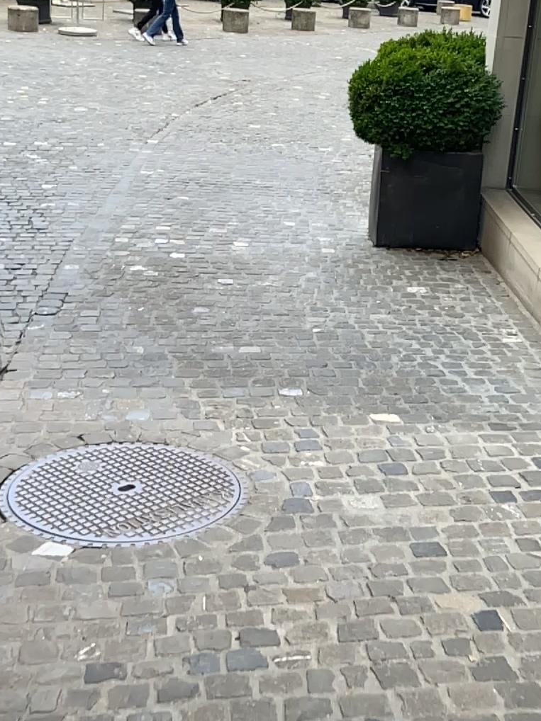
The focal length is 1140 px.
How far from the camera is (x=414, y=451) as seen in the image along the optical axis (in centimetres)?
372

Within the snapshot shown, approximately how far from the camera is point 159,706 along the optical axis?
7.93 ft

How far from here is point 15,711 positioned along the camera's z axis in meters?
2.40

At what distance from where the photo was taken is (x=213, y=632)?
2.69m

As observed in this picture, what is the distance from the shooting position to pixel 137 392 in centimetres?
419

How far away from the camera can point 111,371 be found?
172 inches

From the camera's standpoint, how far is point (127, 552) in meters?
3.06

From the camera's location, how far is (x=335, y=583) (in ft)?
9.51

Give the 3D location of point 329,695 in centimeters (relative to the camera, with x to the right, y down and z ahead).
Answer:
(13, 71, 245)

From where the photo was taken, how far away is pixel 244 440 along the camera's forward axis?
12.5ft
